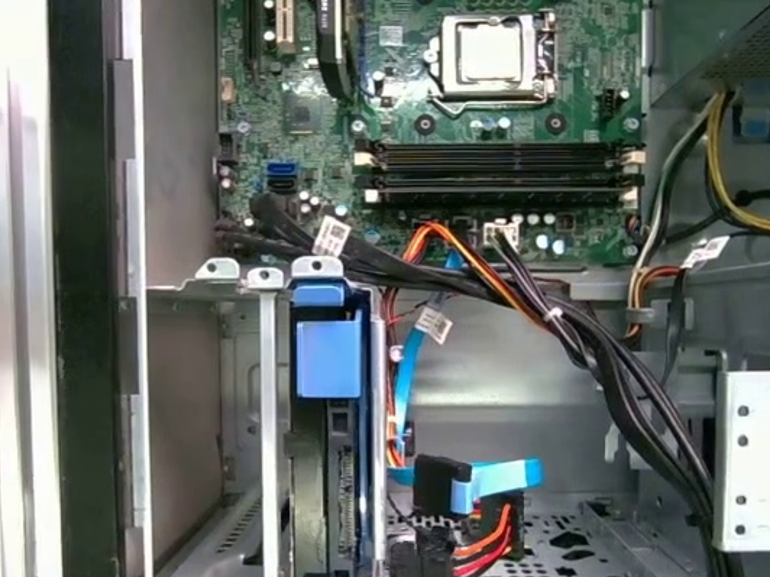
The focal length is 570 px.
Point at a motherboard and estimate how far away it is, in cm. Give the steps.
Location: (476, 110)
Opposite edges: (219, 127), (640, 127)
Apparent size = 640 - 219 = 421 px
Physical size ≈ 24.4 cm
Distance = focal length * physical size / apparent size = 570 * 24.4 / 421 = 33.0 cm
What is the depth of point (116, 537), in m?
0.184
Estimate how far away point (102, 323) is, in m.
0.180
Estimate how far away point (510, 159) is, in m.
0.324
